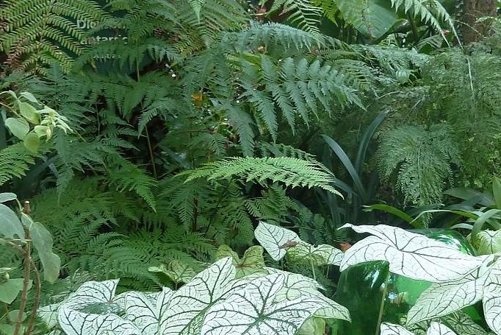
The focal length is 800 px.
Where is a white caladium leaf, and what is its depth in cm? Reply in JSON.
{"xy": [253, 324], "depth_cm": 160.8}
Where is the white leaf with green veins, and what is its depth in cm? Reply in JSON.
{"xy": [408, 254], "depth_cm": 172.5}
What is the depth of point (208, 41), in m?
2.262
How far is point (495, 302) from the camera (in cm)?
168.4
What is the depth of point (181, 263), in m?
2.104
